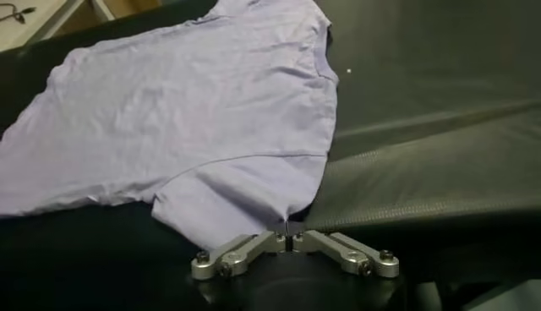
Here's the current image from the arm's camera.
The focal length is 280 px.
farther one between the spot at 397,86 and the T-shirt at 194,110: the T-shirt at 194,110
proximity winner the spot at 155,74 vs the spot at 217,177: the spot at 217,177
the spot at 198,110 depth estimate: 0.379 metres
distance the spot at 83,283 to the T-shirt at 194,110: 0.237 metres
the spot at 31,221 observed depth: 0.343 metres
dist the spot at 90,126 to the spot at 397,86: 0.436 metres
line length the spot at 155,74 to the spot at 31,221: 0.270 metres
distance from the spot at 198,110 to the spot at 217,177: 0.137 metres
